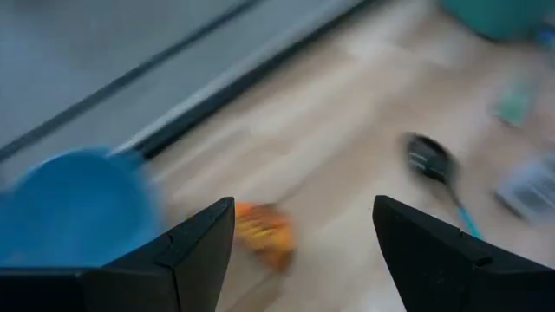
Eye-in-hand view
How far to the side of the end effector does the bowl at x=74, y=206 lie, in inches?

8.6 in to the left.

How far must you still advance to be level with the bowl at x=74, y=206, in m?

0.150 m.

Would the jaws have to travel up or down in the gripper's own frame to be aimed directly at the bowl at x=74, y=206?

Down.

